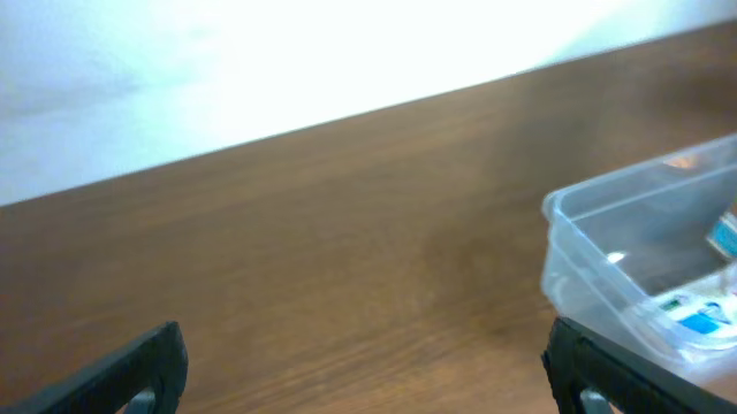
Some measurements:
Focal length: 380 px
Side of the container located at <633, 219> with respect to the end effector: left or right?
right
Is the gripper going to be short of the container located at <633, 219> even after moving 10 inches in the direction it points? True or false?
False
